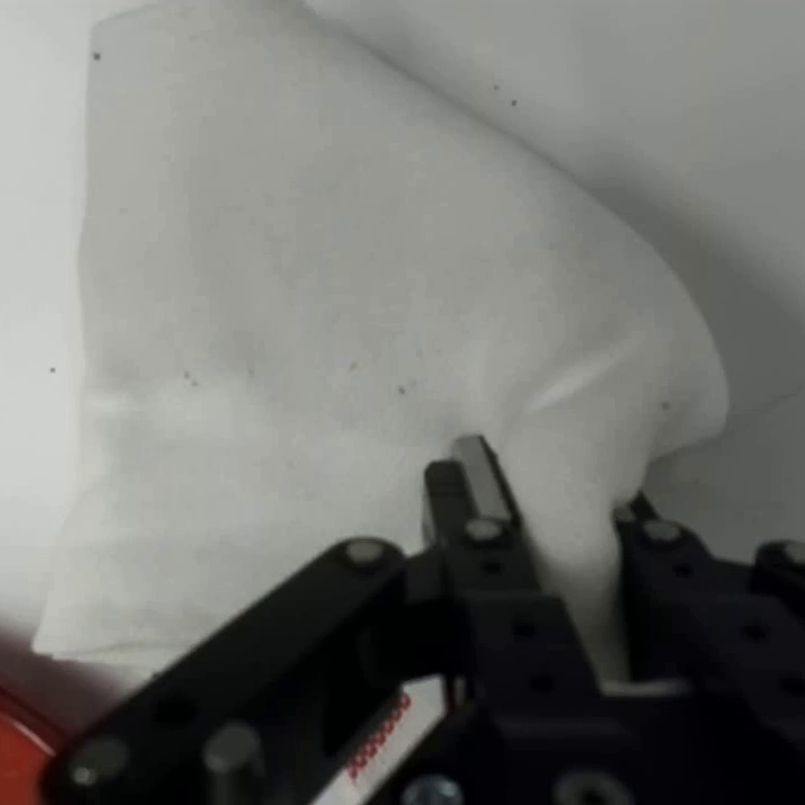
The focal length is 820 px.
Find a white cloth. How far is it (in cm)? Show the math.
Position in the image: (365, 289)
Endpoints: (83, 322), (724, 382)
Span in pixels = √((724 − 83)² + (382 − 322)²) = 644 px
Real span ≈ 15.5 cm
Distance from the camera = focal length × real span / span in pixels = 820 × 15.5 / 644 = 19.7 cm
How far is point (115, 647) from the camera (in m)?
0.226
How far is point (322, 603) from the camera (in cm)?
10.8
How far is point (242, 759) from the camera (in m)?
0.084
